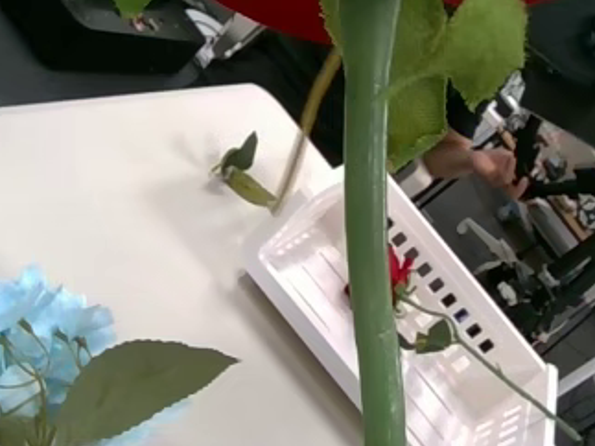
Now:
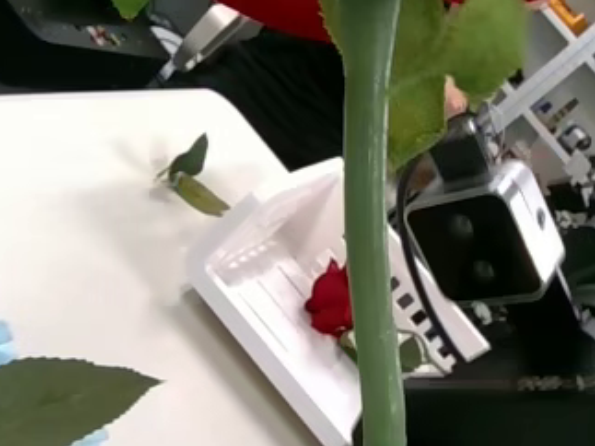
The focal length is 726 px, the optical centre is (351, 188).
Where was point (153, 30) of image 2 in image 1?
[189, 13]
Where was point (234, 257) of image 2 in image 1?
[282, 244]
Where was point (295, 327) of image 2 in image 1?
[337, 309]
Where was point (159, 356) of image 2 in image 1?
[221, 336]
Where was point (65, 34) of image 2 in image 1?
[106, 20]
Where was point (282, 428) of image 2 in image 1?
[327, 399]
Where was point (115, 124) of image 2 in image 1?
[172, 122]
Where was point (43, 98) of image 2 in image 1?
[111, 101]
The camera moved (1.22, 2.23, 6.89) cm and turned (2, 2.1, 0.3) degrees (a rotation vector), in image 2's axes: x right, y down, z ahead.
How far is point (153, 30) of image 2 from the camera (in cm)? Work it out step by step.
In image 1: (189, 13)
Lens distortion: small
Without the rotation = (189, 13) rotated by (-2, -2.1, -0.3) degrees = (161, 39)
Shift in y = 39 - 30 = 9 px, too small to triangulate
Depth ≈ 270.3 cm
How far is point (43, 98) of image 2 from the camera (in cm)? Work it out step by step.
In image 1: (111, 101)
Lens distortion: small
Without the rotation = (111, 101) rotated by (-2, -2.1, -0.3) degrees = (82, 127)
Shift in x = 82 - 43 = 39 px
Pixels from centre = 82 - 351 = -269 px
Depth = (focal length * move right - pixels from centre * move ahead) / shift = (726 * 1.22 - (-269) * 6.89) / 39 = (885.72 - (-1853.41)) / 39 = 2739.13 / 39 = 70.2 cm
